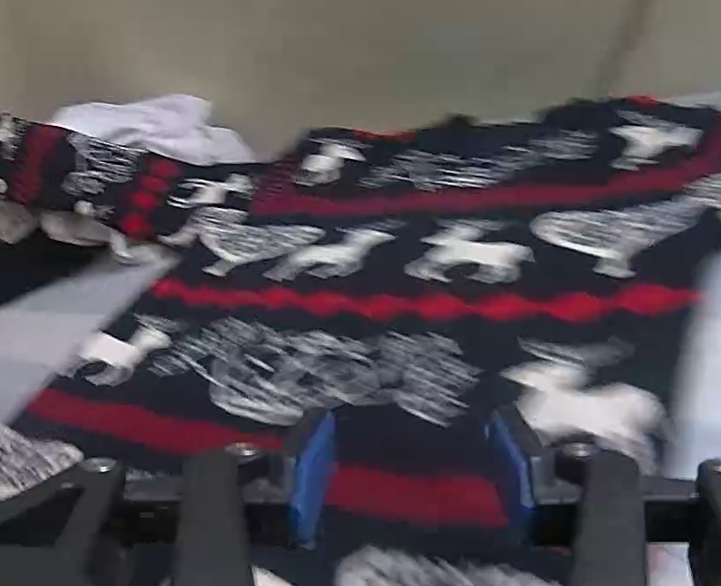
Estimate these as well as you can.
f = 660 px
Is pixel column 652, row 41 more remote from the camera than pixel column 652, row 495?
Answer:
yep
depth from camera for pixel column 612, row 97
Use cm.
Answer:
46
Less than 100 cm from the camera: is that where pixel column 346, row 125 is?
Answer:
yep
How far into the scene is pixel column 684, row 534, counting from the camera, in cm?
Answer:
8
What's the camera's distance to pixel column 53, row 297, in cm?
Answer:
52
